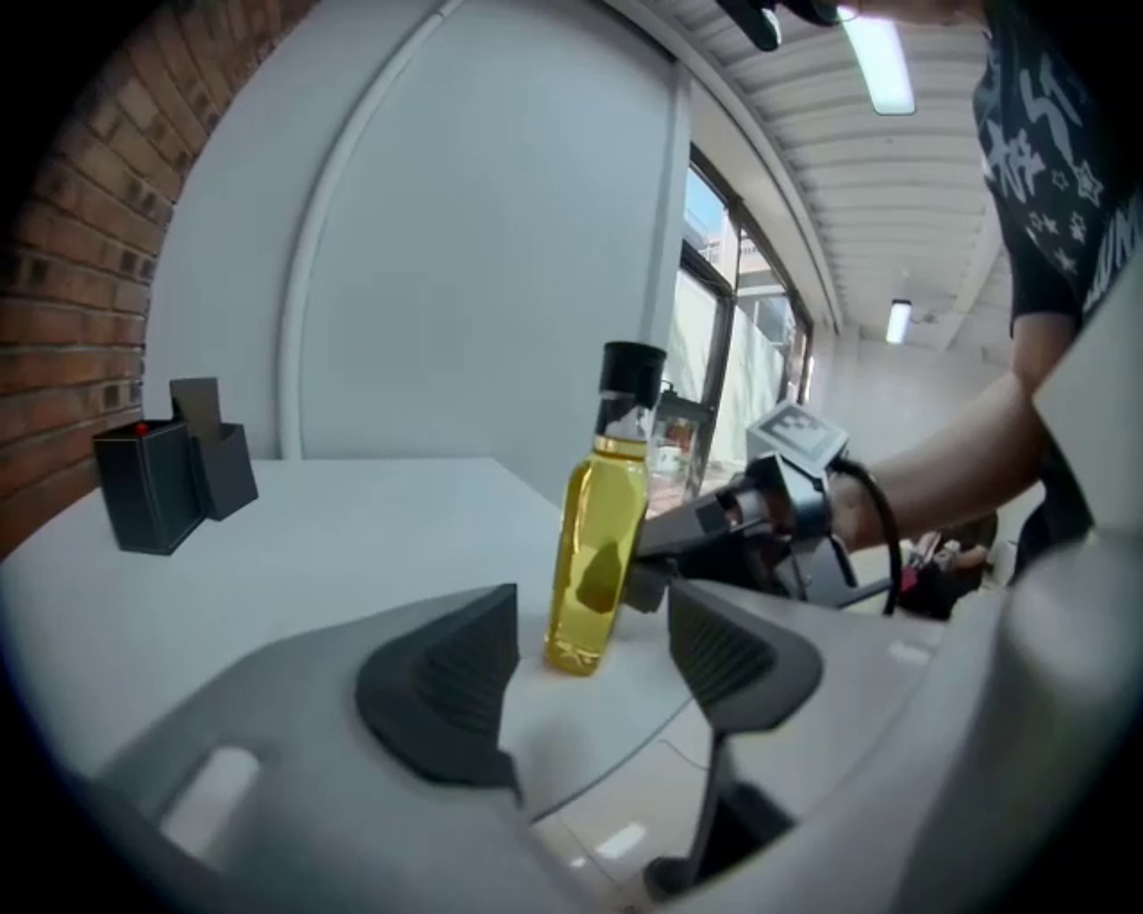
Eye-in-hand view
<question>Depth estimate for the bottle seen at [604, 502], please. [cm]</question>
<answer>14</answer>
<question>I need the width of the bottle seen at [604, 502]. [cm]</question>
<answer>4</answer>
